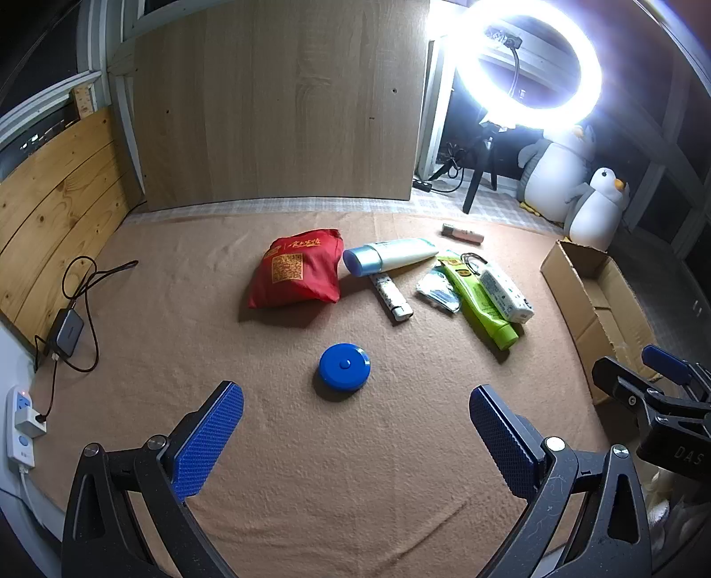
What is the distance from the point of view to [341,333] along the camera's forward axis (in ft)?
0.982

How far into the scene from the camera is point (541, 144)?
17.60 inches

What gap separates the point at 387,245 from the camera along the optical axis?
1.115 feet

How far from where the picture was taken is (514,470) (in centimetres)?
6.4

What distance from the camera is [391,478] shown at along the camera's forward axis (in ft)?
0.676

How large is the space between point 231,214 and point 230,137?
146 mm

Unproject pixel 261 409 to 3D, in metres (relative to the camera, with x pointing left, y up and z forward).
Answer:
(0.092, -0.102, 0.239)

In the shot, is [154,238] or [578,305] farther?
[154,238]

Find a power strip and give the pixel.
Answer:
(19, 427)

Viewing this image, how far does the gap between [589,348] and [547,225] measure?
369mm

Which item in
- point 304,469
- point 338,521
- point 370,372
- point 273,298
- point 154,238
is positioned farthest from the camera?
point 154,238

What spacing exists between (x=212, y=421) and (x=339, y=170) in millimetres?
463

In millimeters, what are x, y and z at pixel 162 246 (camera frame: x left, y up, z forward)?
(335, 98, 377)

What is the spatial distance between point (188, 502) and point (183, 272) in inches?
11.99

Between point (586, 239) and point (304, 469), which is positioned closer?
point (304, 469)

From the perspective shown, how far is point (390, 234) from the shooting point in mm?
416

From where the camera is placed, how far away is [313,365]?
0.274 meters

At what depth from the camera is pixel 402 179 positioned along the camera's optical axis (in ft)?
1.524
